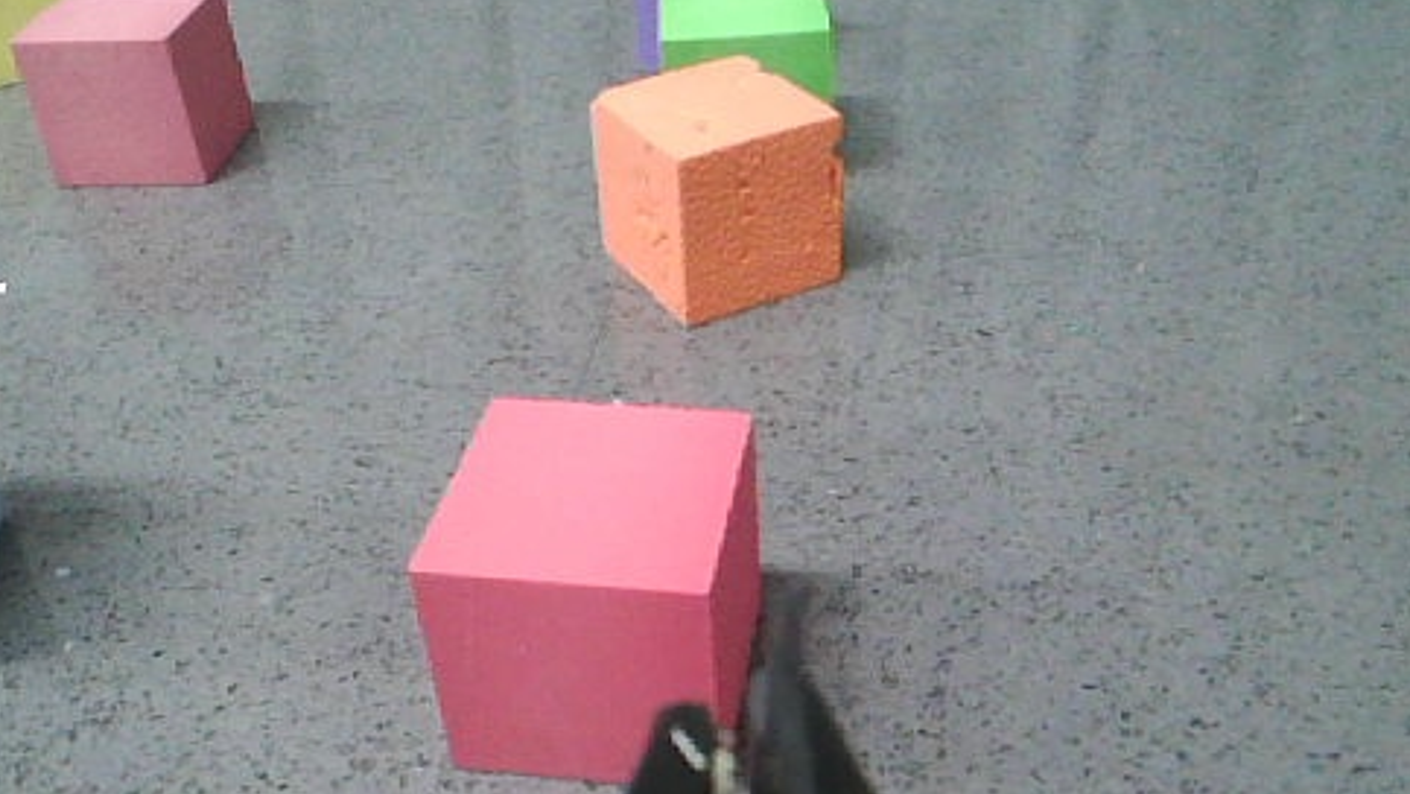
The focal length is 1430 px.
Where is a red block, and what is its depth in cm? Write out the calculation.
Pixel: (588, 559)
Edges: (574, 773), (592, 406)
Span in pixels = √((592 − 574)² + (773 − 406)²) = 367 px
Physical span ≈ 8.1 cm
Distance from the camera = focal length × physical span ÷ span in pixels = 1430 × 8.1 ÷ 367 = 31.6 cm
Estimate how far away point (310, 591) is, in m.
0.371
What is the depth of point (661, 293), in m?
0.473
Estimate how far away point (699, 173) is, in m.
0.435
